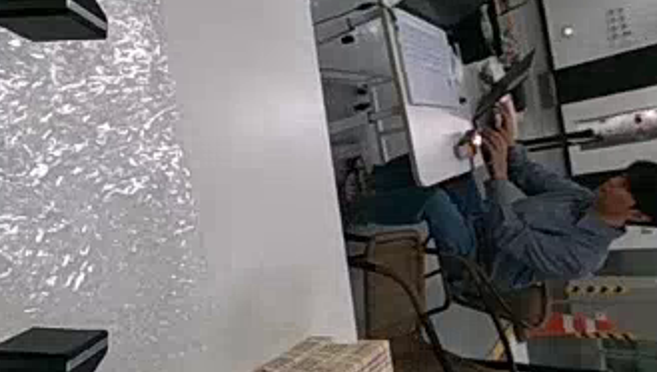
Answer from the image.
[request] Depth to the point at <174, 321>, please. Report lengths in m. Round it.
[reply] Roughly 0.33 metres.
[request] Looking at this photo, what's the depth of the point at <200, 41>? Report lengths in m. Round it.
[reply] Roughly 0.40 metres.
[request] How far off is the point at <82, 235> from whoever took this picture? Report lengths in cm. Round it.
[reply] Roughly 28 centimetres.
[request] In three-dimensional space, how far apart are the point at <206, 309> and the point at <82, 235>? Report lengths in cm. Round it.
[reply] Roughly 12 centimetres.
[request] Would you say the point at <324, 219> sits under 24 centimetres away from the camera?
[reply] No.
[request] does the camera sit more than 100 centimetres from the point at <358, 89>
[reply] Yes.
